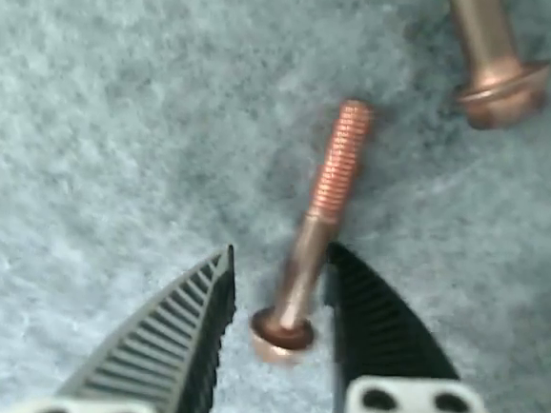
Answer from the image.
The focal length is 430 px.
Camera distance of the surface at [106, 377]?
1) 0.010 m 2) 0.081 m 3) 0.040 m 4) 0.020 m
2

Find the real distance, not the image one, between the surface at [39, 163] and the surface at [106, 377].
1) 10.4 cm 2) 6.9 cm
2

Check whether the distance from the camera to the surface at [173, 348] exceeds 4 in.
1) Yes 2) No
2

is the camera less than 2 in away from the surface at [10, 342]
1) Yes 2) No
2

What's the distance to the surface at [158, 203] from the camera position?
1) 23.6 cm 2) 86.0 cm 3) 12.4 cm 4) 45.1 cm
3

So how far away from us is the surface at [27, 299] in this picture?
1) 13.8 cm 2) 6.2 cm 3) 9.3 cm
1

